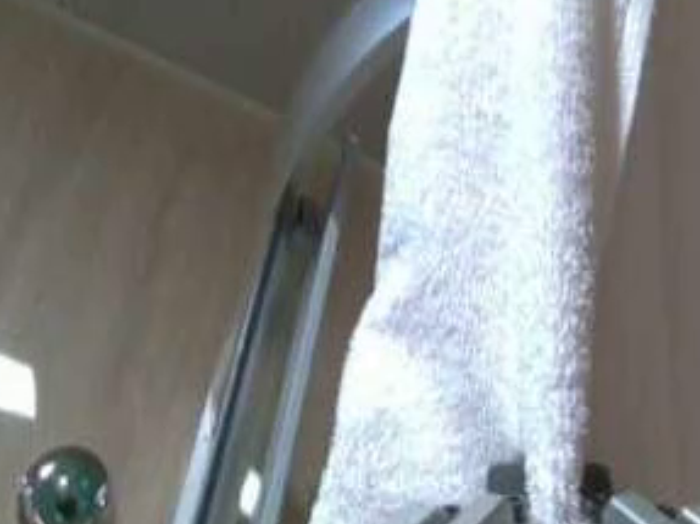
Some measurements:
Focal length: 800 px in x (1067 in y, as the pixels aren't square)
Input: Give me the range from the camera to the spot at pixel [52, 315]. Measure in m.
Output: 1.094 m
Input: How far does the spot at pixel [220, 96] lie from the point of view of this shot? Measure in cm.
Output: 128.7 cm
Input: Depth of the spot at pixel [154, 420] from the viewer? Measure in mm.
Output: 1021 mm
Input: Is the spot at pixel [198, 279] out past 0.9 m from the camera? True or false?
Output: True
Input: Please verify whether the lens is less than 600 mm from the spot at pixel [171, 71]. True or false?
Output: False
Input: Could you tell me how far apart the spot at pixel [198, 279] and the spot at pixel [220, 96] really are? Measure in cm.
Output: 25.3 cm
